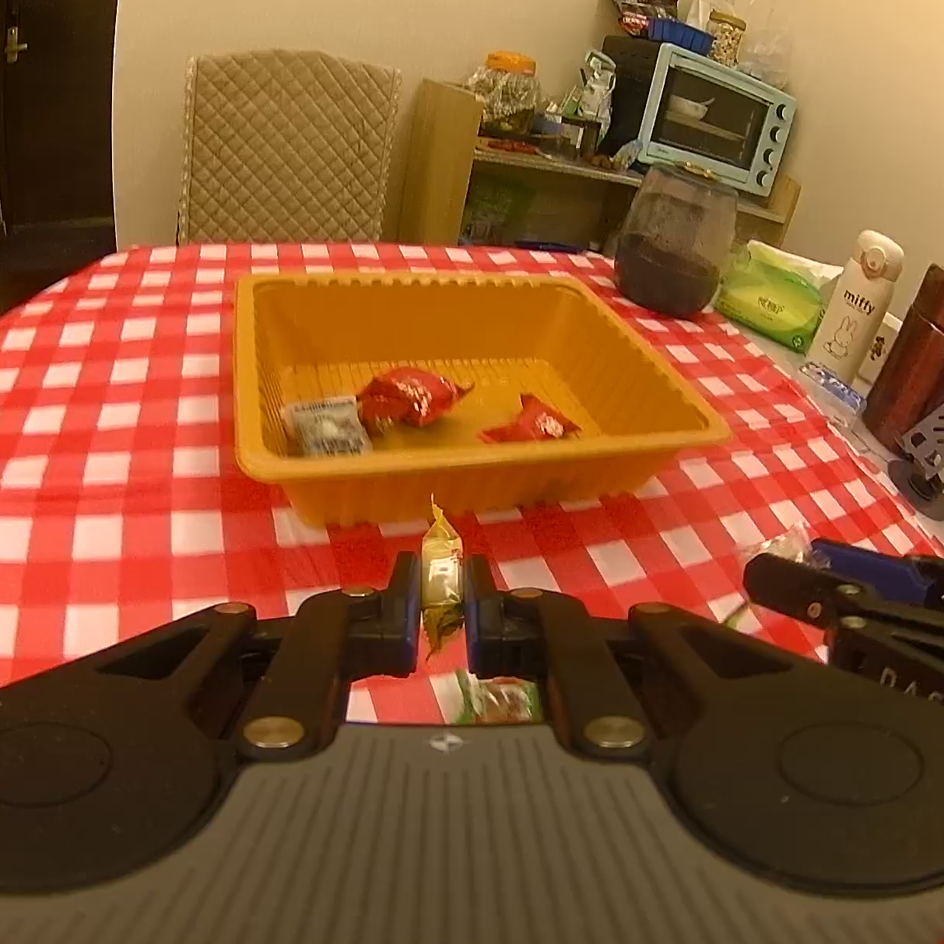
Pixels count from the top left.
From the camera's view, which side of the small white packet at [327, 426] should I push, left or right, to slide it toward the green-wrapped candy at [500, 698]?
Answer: left
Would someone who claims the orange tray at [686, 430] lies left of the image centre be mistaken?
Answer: yes
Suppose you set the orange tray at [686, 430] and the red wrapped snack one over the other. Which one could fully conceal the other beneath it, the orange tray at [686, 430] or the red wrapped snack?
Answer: the orange tray
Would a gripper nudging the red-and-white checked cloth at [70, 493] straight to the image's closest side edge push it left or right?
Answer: left
